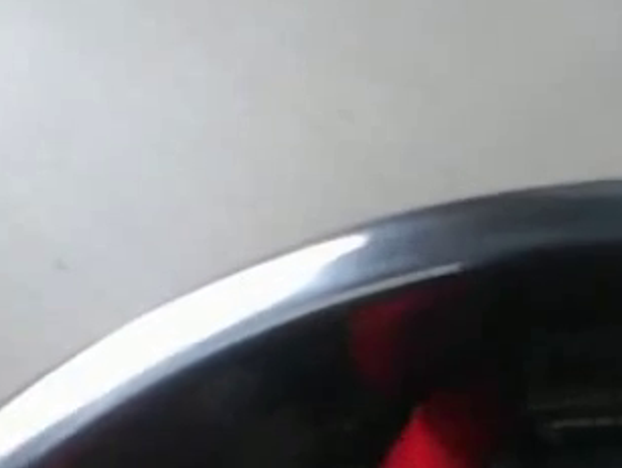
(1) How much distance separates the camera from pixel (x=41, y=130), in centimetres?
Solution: 16 centimetres.
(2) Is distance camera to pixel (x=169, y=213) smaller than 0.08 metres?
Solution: Nope.
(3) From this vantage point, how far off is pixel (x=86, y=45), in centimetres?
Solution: 16 centimetres.
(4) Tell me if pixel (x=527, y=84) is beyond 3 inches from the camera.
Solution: Yep.
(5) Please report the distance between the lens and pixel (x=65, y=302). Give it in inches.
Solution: 6 inches.
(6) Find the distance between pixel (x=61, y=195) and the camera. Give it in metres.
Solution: 0.15 metres.
